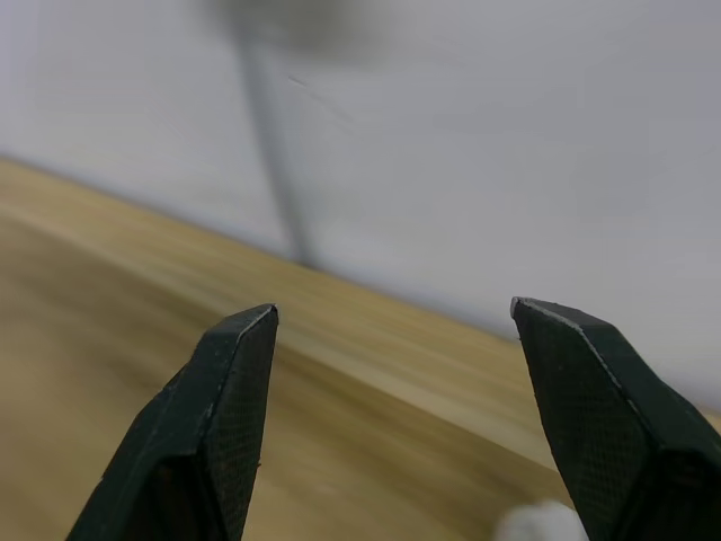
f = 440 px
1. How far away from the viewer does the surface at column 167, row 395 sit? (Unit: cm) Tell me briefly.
The camera sees the surface at column 167, row 395 at a depth of 6.7 centimetres.
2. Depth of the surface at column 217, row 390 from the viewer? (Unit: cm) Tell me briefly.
The surface at column 217, row 390 is at a depth of 6.5 centimetres.
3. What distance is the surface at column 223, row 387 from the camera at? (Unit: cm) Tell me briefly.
In camera coordinates, the surface at column 223, row 387 has a depth of 6.6 centimetres.
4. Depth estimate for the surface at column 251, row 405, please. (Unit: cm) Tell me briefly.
From the viewpoint of this photo, the surface at column 251, row 405 is 7.9 centimetres away.
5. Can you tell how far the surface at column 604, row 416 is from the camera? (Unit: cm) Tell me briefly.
The camera sees the surface at column 604, row 416 at a depth of 6.7 centimetres.
